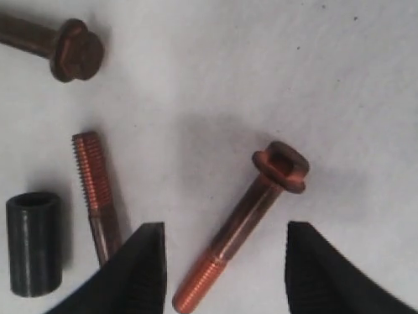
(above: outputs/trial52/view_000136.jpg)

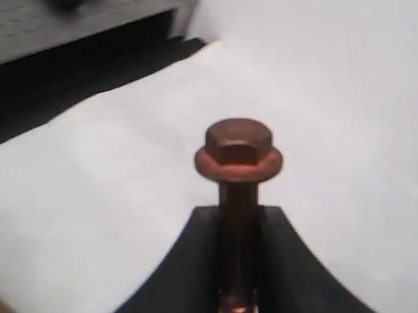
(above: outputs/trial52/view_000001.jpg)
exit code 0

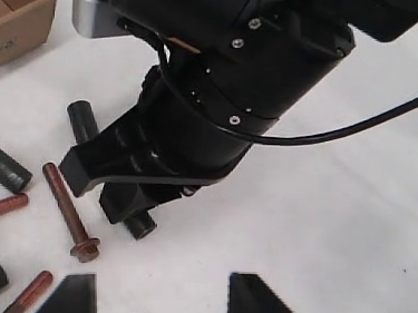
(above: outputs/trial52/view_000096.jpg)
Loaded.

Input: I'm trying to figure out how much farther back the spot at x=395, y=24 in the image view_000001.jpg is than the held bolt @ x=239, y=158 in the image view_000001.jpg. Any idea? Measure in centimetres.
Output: ~51.5 cm
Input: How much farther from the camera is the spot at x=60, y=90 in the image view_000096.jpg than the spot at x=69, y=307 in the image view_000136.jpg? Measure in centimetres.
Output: 33.0 cm
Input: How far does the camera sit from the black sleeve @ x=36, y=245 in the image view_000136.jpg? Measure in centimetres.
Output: ~14.9 cm
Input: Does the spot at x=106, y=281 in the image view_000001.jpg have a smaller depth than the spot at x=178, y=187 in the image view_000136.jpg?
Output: no
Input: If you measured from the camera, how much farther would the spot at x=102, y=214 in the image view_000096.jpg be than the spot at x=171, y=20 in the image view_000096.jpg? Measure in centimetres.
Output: ~16.1 cm
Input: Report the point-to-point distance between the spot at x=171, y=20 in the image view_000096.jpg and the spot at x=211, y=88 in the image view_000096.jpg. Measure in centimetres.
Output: ~4.1 cm
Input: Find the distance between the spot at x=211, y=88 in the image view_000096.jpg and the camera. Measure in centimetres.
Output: ~24.3 cm
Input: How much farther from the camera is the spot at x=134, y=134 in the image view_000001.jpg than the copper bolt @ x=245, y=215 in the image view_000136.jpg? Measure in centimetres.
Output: 47.7 cm
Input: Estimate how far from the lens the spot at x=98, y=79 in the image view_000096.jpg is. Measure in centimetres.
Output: ~42.6 cm
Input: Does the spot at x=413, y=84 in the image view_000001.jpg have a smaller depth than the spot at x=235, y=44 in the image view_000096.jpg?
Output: no
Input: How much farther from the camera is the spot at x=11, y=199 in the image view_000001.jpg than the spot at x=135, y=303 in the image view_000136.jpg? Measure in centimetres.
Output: 42.2 cm
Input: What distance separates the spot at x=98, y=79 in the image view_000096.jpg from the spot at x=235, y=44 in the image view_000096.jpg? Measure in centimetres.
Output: ~22.7 cm
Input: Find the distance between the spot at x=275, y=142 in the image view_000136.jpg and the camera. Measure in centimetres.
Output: ~14.4 cm
